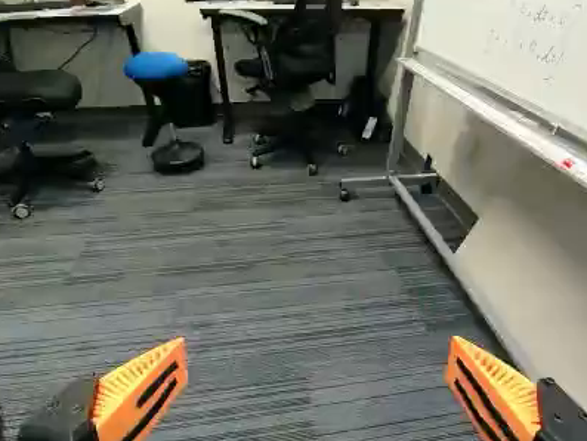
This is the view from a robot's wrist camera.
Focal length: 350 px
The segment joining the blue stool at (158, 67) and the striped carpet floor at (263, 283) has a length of 1.23 m.
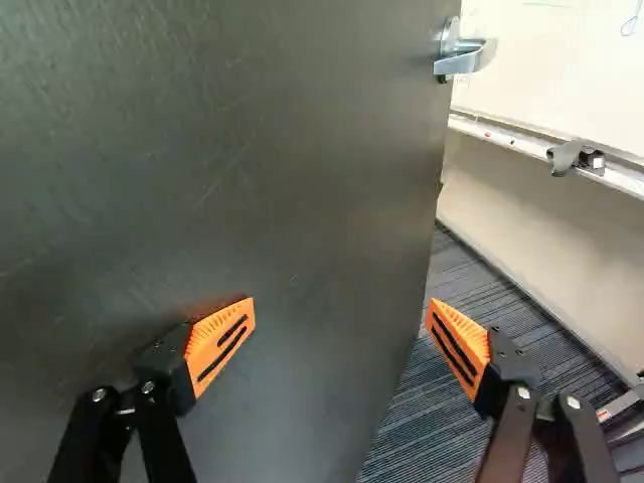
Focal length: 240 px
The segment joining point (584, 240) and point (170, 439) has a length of 1.23 m.
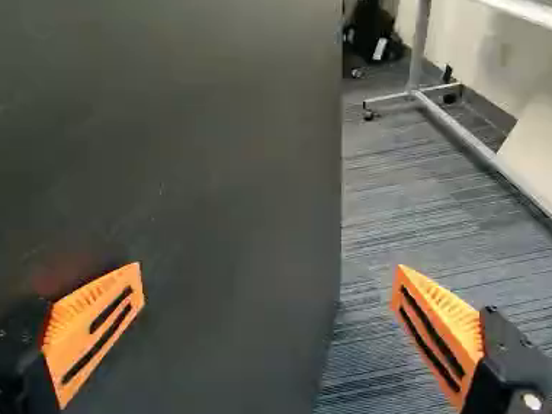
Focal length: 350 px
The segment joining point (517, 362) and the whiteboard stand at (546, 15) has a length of 1.27 m.
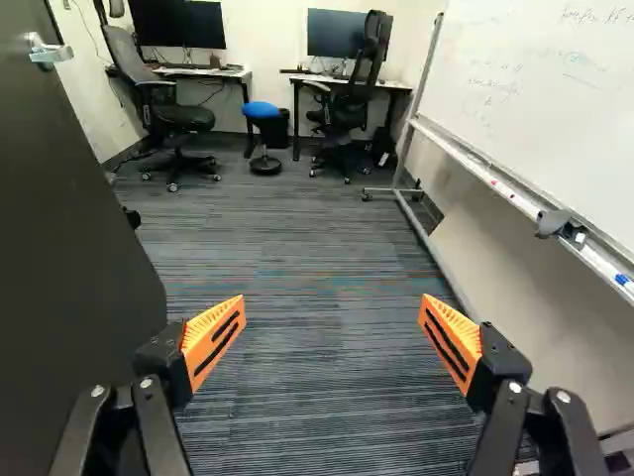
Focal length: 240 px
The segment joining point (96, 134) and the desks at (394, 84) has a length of 2.84 m.
